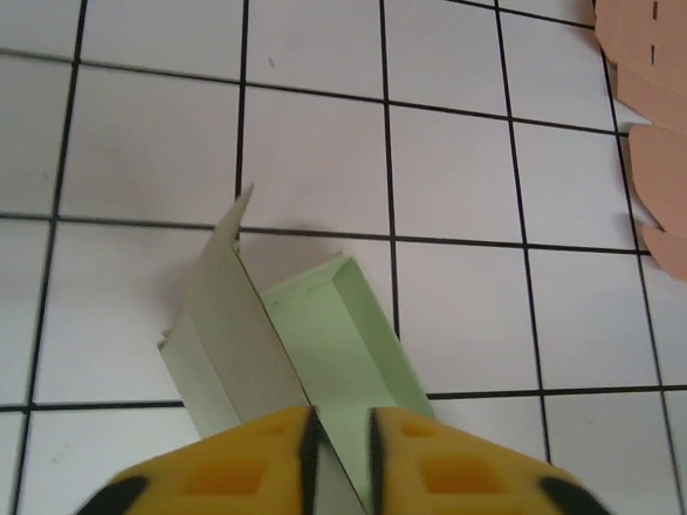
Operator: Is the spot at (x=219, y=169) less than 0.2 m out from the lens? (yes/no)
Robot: No.
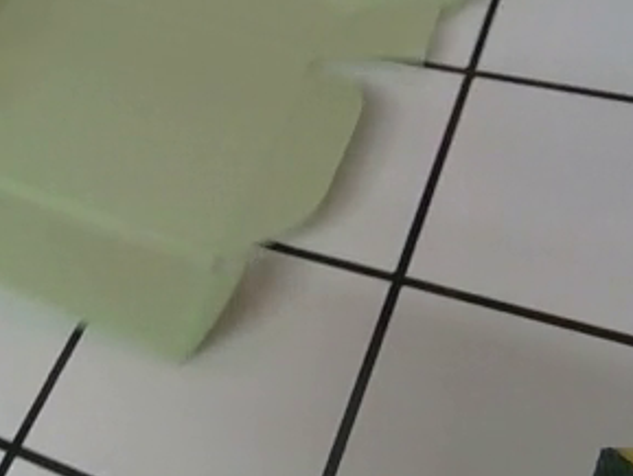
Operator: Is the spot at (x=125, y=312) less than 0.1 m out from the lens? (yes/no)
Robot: No.
